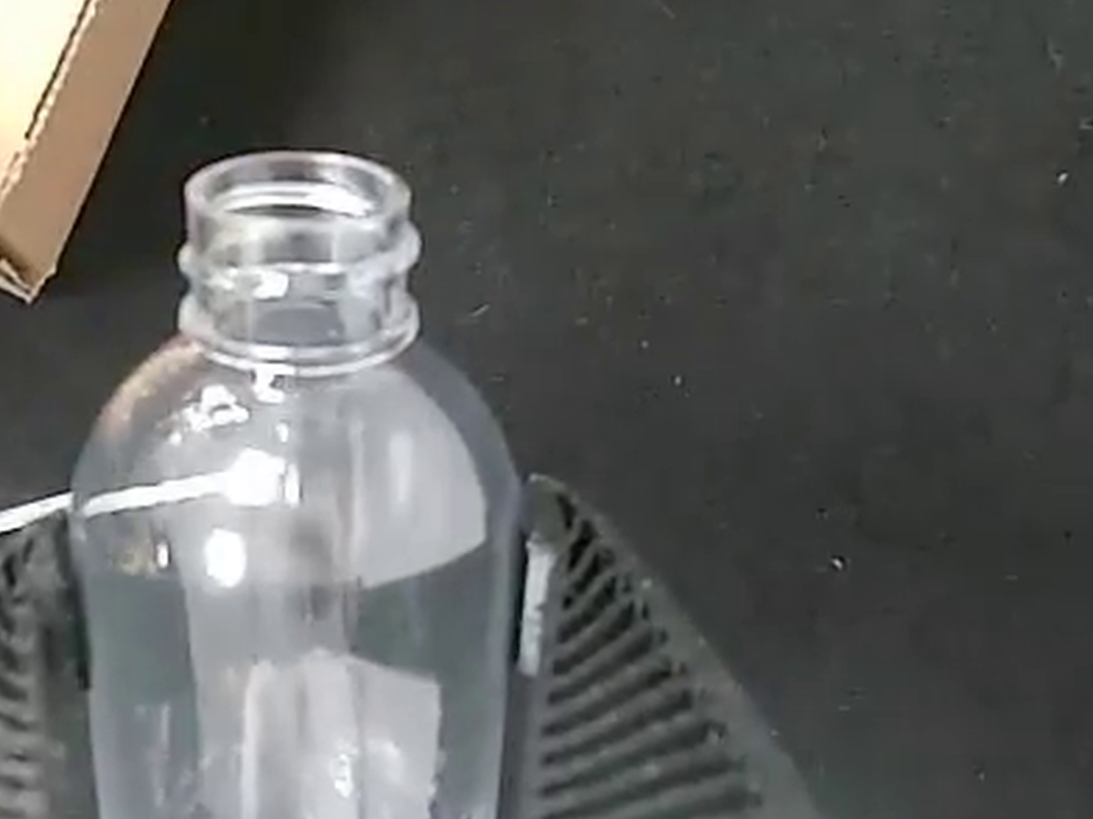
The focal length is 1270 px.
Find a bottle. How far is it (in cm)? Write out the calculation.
Pixel: (297, 571)
Opposite edges: (88, 610), (515, 610)
Span in pixels = 515 - 88 = 427 px
Real span ≈ 4.1 cm
Distance from the camera = focal length · real span / span in pixels = 1270 · 4.1 / 427 = 12.2 cm
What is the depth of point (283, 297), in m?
0.12
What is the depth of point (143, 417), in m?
0.12
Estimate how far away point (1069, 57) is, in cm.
21.6
